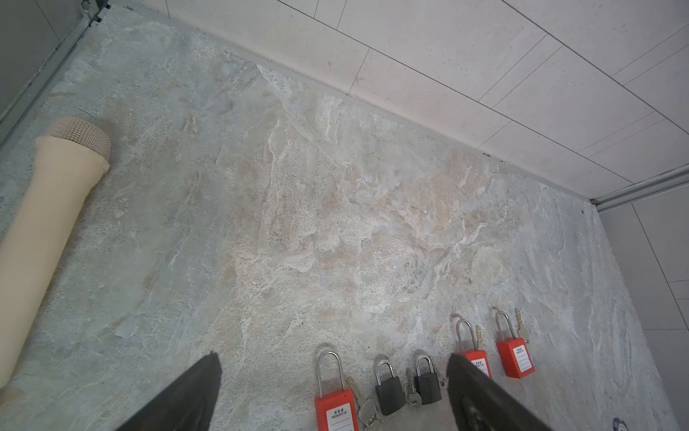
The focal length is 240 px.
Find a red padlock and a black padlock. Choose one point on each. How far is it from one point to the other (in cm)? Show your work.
Red padlock: pixel (518, 364), depth ≈ 35.6 cm
Black padlock: pixel (388, 389), depth ≈ 28.3 cm
Difference in the image plane ≈ 21.0 cm
Depth difference = 35.6 − 28.3 = 7.3 cm
Straight-line distance = √(difference in the image plane² + depth difference²) = √(21.0² + 7.3²) = 22.2 cm
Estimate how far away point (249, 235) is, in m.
0.29
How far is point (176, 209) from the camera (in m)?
0.27
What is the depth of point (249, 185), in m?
0.32
